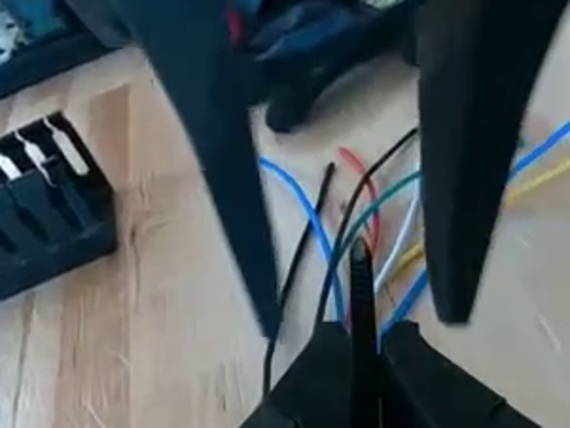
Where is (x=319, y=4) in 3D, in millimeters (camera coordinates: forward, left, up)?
(336, -19, 113)

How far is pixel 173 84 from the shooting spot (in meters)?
0.10

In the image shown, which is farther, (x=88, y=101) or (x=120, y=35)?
(x=88, y=101)

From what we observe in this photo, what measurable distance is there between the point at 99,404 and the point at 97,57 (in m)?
0.31

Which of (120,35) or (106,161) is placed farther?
(106,161)

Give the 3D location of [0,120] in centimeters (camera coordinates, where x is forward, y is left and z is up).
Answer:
(42.8, 19.3, 6.4)

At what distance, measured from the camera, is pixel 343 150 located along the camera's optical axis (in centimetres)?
27.1

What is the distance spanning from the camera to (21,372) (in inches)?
9.26

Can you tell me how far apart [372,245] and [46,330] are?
13.5 centimetres

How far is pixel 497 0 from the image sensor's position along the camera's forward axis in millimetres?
96

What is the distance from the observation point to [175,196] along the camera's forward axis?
0.29 metres

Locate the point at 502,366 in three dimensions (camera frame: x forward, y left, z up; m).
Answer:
(0.169, -0.062, -0.043)

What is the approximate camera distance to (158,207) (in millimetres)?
286

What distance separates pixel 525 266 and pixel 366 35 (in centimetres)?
16.0

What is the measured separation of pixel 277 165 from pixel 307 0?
0.372 ft

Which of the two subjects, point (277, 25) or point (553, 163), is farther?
point (277, 25)

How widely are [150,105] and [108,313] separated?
0.16 metres

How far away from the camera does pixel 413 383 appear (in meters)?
0.08

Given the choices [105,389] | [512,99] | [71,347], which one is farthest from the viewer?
[71,347]

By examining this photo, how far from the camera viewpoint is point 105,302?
249 mm

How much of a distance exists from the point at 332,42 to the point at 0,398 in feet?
0.71

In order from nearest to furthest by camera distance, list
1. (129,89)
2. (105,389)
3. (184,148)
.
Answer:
(105,389), (184,148), (129,89)

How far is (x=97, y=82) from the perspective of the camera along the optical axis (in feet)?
1.38
